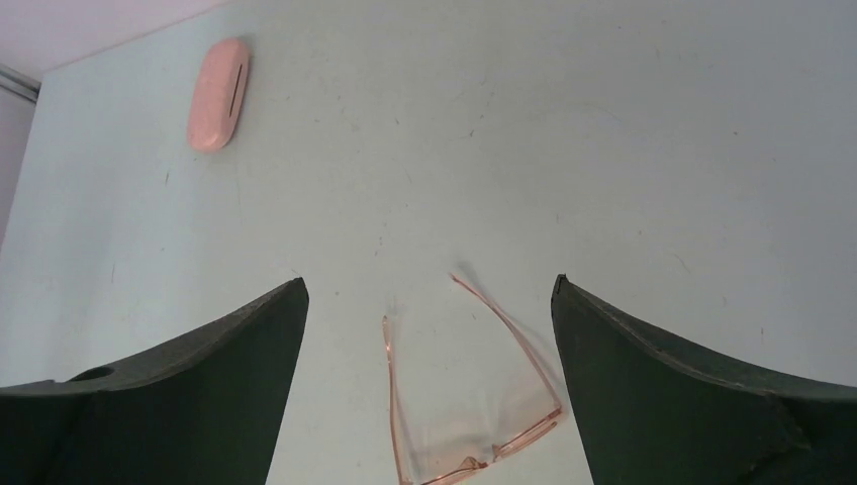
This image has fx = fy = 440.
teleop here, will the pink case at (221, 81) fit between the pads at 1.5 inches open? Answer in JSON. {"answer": false}
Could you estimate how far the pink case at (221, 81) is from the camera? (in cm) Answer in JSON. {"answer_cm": 54.0}
